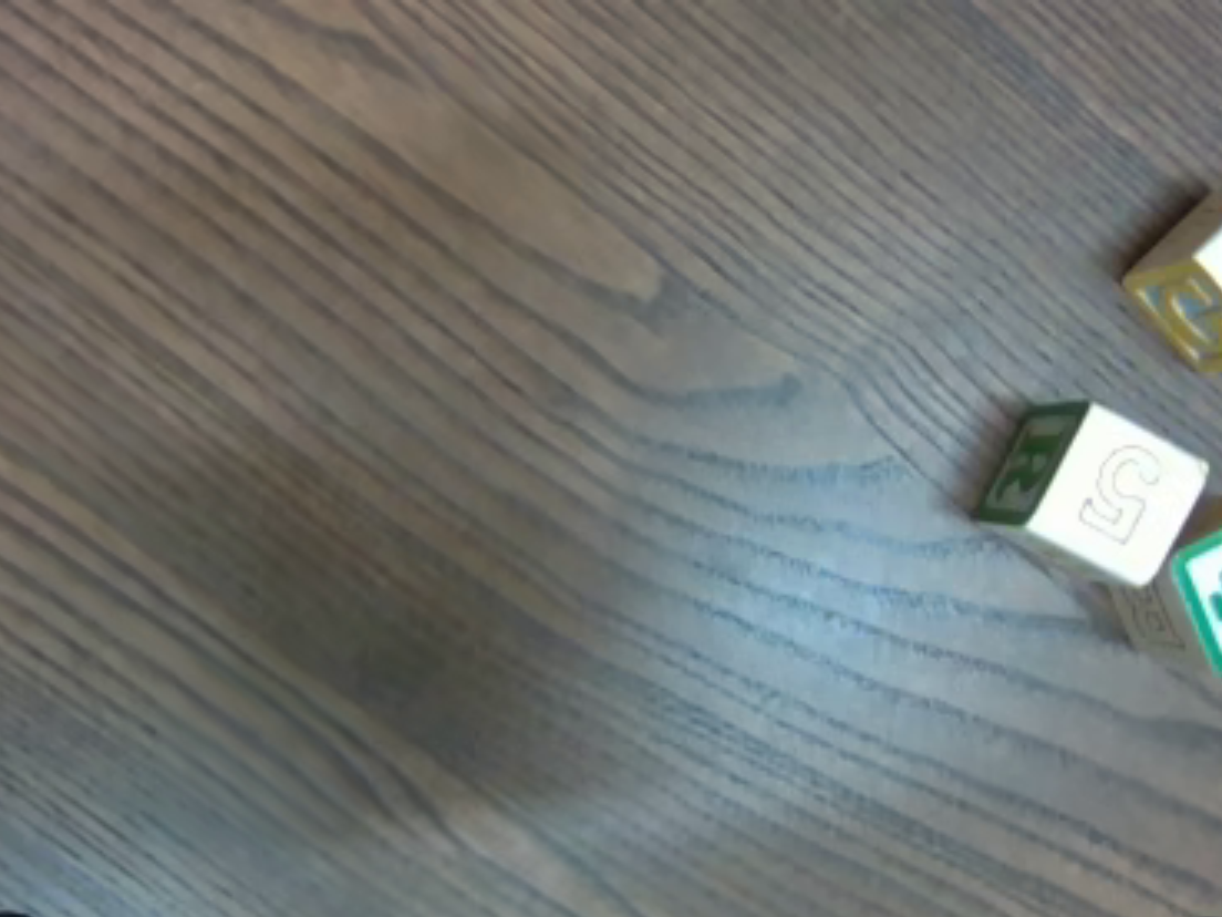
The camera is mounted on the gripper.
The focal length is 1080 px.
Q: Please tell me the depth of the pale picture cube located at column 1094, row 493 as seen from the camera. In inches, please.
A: I'd estimate 8.9 in.
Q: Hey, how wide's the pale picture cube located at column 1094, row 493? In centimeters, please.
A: About 3.9 cm across.
